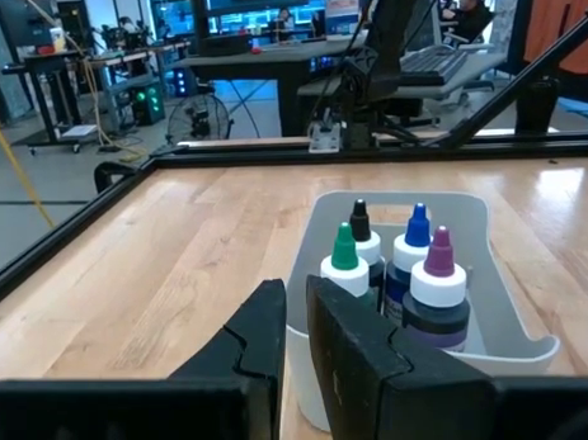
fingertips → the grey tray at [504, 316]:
218 mm
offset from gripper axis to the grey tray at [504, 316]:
150 mm right; 94 mm down
